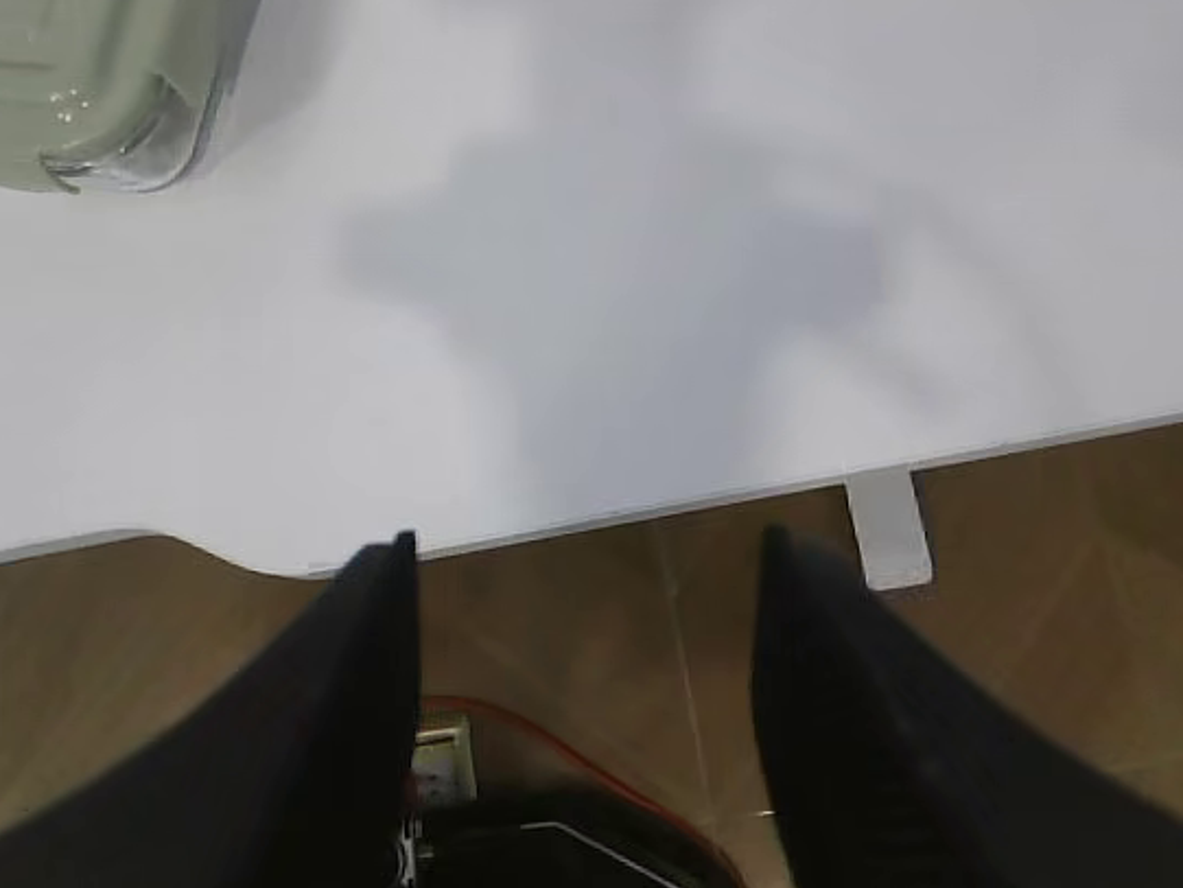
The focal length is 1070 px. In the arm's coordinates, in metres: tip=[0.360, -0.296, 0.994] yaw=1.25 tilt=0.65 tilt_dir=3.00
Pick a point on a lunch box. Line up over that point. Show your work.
Lunch box: pixel (53, 36)
Where the gripper would land: (703, 616)
Offset right in the image ~ -0.169 m
Offset up in the image ~ 0.165 m
Image right, in the arm's axes = (cos(yaw), sin(yaw)) = (cos(1.25), sin(1.25)) = (0.315, 0.949)
Image up, in the arm's axes = (-sin(yaw), cos(yaw)) = (-0.949, 0.315)
Move = offset right * image right + offset up * image up = -0.169 * (0.315, 0.949) + 0.165 * (-0.949, 0.315) = (-0.210, -0.108) m
New position = tip + move = (0.360, -0.296) + (-0.210, -0.108) = (0.150, -0.404) m
Distance to move = sqrt((-0.210)**2 + (-0.108)**2) = 0.236 m
Lined up to begin with (within 0.02 m)? 0.236 >= 0.02, so no
